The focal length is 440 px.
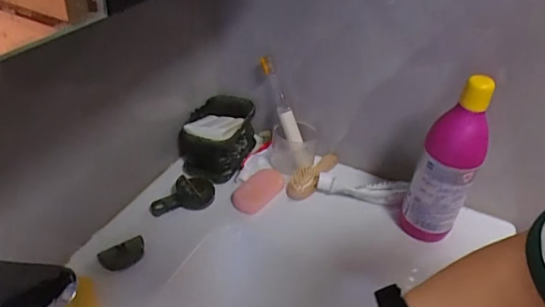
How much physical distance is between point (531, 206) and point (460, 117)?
0.764ft

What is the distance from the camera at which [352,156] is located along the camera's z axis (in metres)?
0.732

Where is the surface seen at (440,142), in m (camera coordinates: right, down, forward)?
(0.200, -0.013, 0.525)

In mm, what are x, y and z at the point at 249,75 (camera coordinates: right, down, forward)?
(-37, -125, 709)

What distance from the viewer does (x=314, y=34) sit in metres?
0.651

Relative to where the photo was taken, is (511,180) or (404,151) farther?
(404,151)

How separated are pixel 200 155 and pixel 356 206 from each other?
0.840ft

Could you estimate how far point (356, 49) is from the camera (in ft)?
2.331

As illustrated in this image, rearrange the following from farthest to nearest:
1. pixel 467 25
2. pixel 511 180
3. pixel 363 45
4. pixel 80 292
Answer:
pixel 363 45 → pixel 511 180 → pixel 467 25 → pixel 80 292

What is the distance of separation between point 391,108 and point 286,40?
19.0 cm

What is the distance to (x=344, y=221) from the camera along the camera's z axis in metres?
0.650

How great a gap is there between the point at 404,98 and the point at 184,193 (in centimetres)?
35.2

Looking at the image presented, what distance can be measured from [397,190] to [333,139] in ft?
0.439

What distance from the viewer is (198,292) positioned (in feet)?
1.811

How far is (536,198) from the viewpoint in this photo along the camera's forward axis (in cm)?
62.9

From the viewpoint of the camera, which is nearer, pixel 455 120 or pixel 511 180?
pixel 455 120

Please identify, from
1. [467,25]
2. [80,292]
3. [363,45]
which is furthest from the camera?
[363,45]

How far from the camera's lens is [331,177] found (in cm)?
66.7

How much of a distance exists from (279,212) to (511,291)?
35.7 centimetres

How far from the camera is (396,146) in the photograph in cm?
71.9

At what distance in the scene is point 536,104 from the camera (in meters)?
0.575

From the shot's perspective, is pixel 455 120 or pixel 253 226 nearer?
pixel 455 120

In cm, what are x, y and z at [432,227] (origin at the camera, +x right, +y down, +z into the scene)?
(21.7, 10.1, 59.8)
